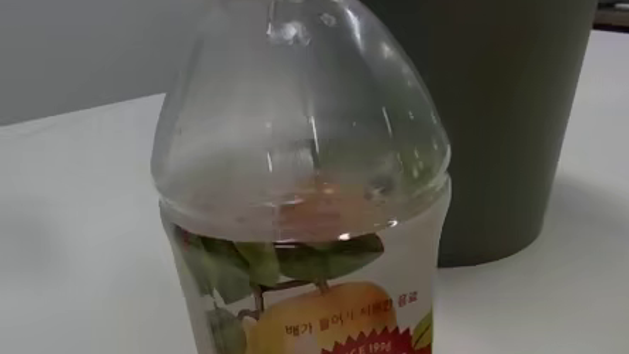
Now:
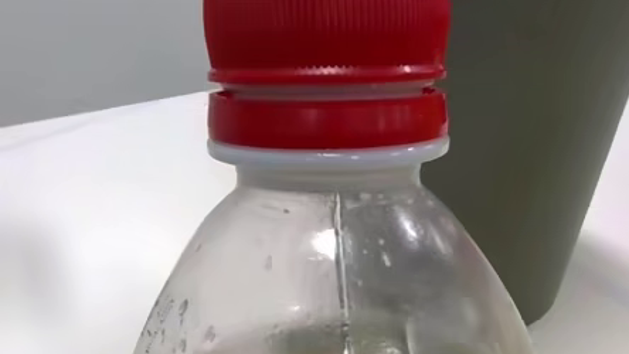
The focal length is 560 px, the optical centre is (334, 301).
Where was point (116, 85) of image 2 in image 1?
[100, 89]
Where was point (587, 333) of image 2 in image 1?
[575, 254]
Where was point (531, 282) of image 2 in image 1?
[517, 204]
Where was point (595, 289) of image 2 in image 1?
[580, 219]
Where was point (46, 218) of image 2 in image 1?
[36, 200]
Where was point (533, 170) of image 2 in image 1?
[508, 80]
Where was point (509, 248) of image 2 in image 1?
[491, 166]
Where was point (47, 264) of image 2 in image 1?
[39, 236]
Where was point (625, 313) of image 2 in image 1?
[611, 236]
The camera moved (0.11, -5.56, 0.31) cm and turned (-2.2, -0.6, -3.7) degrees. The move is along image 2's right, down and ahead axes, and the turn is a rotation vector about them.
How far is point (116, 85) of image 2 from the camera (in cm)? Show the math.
In image 1: (100, 89)
Lens distortion: small
With the camera's turn undone = (100, 89) rotated by (2.2, 0.6, 3.7) degrees = (118, 50)
Parallax in y = 50 - 85 = -35 px
Pixels from centre = 50 - 301 = -251 px
Depth = (focal length * move down - pixels from centre * move ahead) / parallax = (560 * (-5.56) - (-251) * 0.31) / (-35) = (-3113.6 - (-77.81)) / (-35) = -3035.79 / (-35) = 86.7 cm
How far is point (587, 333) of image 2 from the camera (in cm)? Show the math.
In image 1: (575, 254)
Lens distortion: small
With the camera's turn undone = (575, 254) rotated by (2.2, 0.6, 3.7) degrees = (586, 248)
Parallax in y = 248 - 333 = -85 px
Pixels from centre = 248 - 301 = -53 px
Depth = (focal length * move down - pixels from centre * move ahead) / parallax = (560 * (-5.56) - (-53) * 0.31) / (-85) = (-3113.6 - (-16.43)) / (-85) = -3097.17 / (-85) = 36.4 cm
